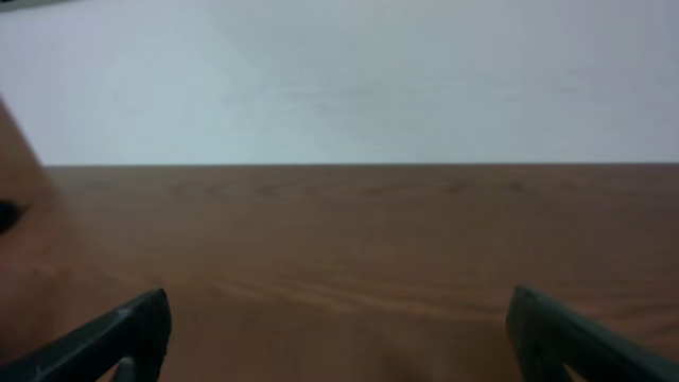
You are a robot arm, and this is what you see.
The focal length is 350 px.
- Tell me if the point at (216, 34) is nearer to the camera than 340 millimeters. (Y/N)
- N.
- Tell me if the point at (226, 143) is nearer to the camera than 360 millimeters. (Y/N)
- N.
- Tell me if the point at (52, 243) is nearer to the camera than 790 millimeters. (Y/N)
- Y.
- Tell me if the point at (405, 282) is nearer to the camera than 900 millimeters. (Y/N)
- Y.
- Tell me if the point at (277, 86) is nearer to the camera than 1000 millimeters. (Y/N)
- Y.
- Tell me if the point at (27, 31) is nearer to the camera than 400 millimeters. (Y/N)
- N.
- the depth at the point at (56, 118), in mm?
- 824 millimeters.
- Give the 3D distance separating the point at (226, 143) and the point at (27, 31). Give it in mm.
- 484 millimeters.
